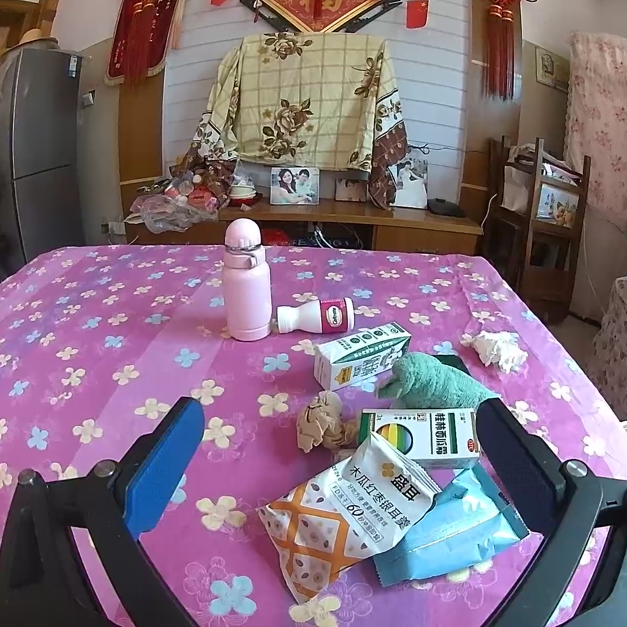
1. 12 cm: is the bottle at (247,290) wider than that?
no
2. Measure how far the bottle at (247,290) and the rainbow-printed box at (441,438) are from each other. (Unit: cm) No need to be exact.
29 cm
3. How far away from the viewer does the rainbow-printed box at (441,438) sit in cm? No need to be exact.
24 cm
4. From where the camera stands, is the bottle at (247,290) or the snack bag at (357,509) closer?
the snack bag
